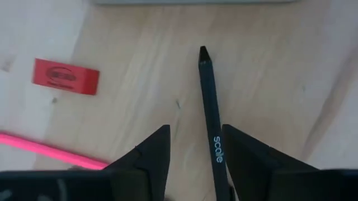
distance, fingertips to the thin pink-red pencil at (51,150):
122mm
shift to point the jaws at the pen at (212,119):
12mm right, 1mm up
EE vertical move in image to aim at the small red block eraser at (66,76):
up
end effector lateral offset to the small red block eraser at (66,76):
98mm left
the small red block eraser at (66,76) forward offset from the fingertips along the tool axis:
40mm
